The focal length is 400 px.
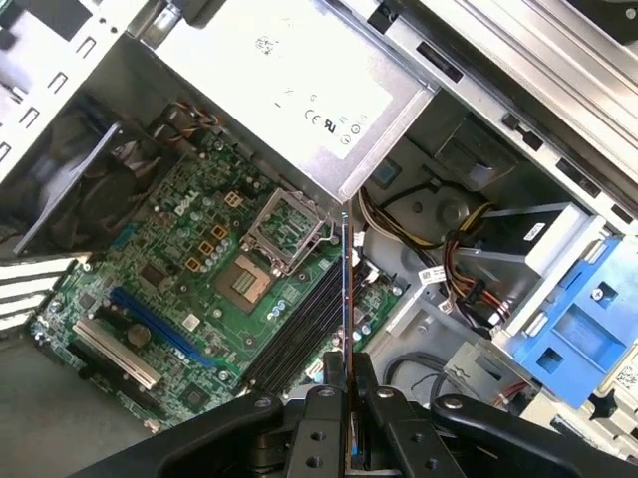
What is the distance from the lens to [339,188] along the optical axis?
0.679 ft

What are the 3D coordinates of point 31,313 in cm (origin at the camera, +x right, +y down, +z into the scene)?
(-25.6, 6.2, 34.6)

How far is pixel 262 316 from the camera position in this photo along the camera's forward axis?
0.352 meters

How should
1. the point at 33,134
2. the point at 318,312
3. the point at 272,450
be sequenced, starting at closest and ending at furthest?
the point at 272,450, the point at 33,134, the point at 318,312

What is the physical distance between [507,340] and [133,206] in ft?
0.873

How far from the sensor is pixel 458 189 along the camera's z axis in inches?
14.09

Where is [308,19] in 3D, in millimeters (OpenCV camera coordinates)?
(-6, -117, 205)

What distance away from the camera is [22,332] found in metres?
0.349

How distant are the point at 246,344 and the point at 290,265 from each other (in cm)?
8.3

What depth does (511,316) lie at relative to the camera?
206 millimetres

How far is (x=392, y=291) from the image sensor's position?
350 mm

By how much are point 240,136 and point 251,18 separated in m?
0.157

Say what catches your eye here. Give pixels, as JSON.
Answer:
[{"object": "ram", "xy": [346, 289]}]

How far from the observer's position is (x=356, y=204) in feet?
1.162

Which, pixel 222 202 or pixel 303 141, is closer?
pixel 303 141

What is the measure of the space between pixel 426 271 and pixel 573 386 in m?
0.143

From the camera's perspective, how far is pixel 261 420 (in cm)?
10.1

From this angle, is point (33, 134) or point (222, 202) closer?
point (33, 134)
